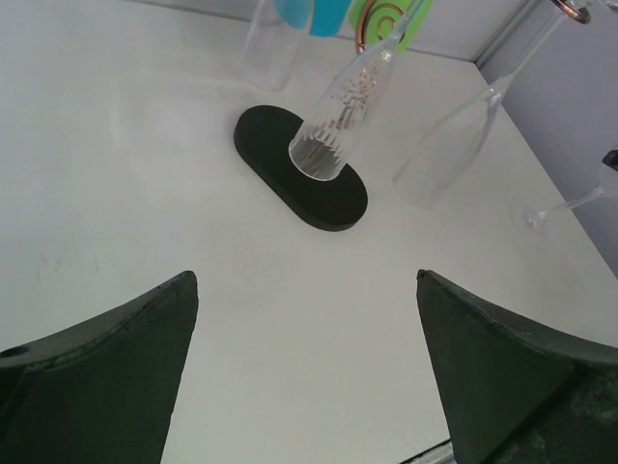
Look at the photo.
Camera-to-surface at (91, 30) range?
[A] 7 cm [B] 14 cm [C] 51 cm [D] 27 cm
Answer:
[C] 51 cm
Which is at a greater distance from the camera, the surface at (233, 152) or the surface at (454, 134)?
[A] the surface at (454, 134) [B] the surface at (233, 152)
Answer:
[B] the surface at (233, 152)
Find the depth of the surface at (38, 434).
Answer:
6 cm.
